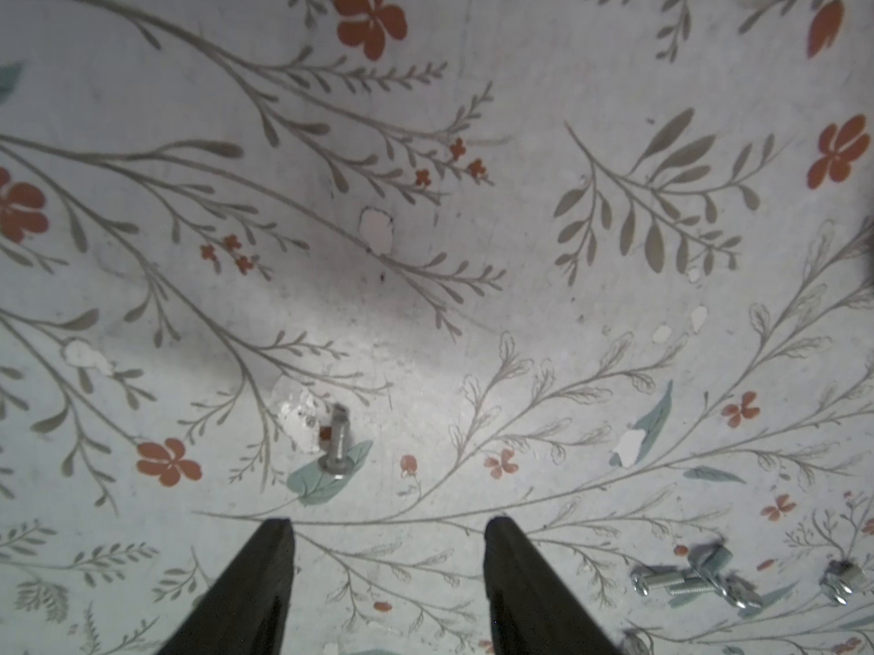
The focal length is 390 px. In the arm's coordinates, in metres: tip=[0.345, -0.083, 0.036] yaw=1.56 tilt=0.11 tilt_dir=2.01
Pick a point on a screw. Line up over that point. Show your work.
Screw: at (644, 580)
Going straight down, the gripper lands at: (387, 439)
Error right in the picture ~ 0.111 m
Error up in the picture ~ -0.081 m
Picture right, in the arm's axes = (cos(yaw), sin(yaw)) = (cos(1.56), sin(1.56)) = (0.011, 1.000)
Picture up, in the arm's axes = (-sin(yaw), cos(yaw)) = (-1.000, 0.011)
Move = error right * picture right + error up * picture up = 0.111 * (0.011, 1.000) + (-0.081) * (-1.000, 0.011) = (0.082, 0.110) m
Target = tip + move = (0.345, -0.083) + (0.082, 0.110) = (0.427, 0.027) m
Length of the move = sqrt(0.082**2 + 0.110**2) = 0.137 m
Lined up to begin with (within 0.02 m)? 0.137 >= 0.02, so no
